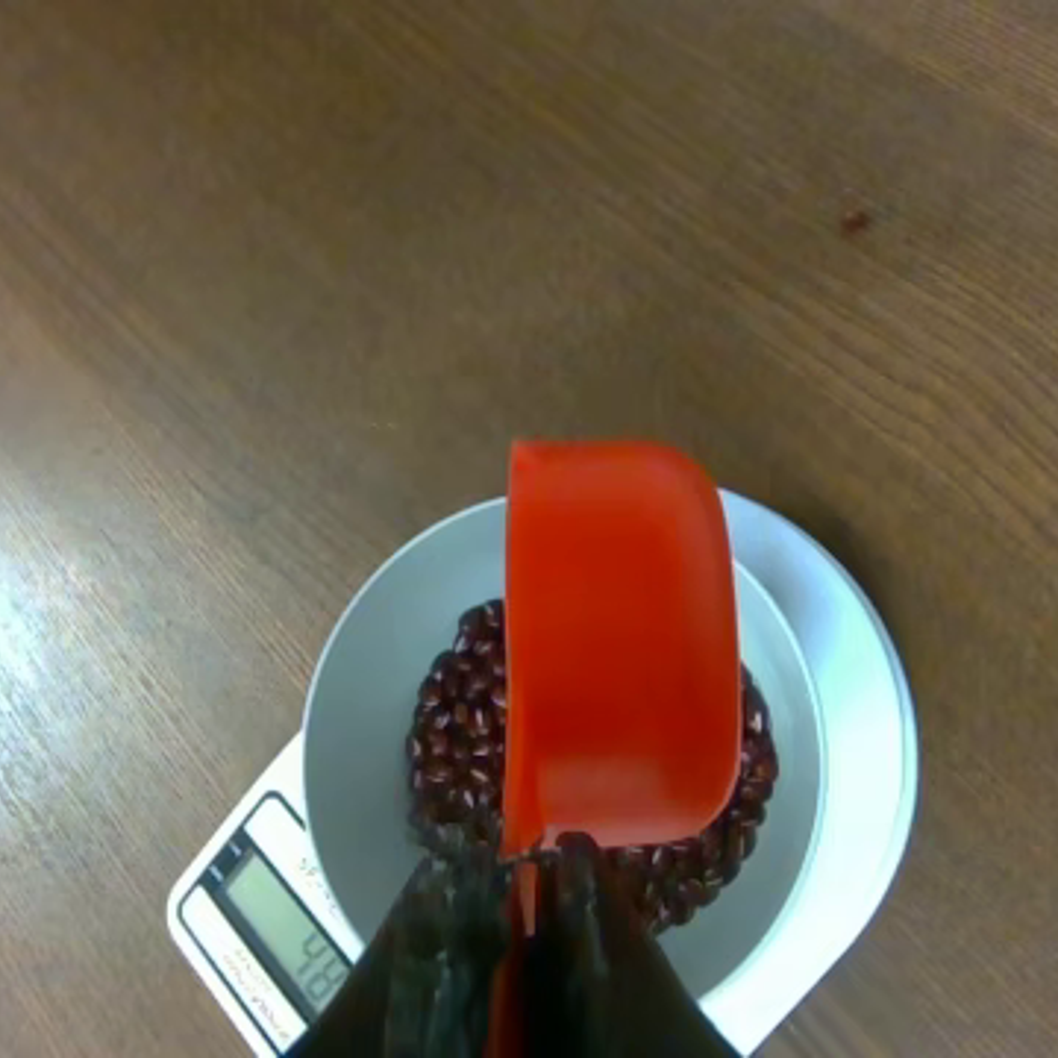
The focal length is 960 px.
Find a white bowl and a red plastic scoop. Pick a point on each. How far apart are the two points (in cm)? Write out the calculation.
White bowl: at (439, 574), depth ≈ 24.5 cm
Red plastic scoop: at (624, 603), depth ≈ 11.4 cm
Gap in the image plane ≈ 3.4 cm
Depth gap = 24.5 − 11.4 = 13.1 cm
Total distance = √(gap in the image plane² + depth gap²) = √(3.4² + 13.1²) = 13.5 cm
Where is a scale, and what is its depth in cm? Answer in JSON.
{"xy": [263, 930], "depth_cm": 29.2}
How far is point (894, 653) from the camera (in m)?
0.255
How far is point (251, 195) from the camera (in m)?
0.390
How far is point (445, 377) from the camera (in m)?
0.342
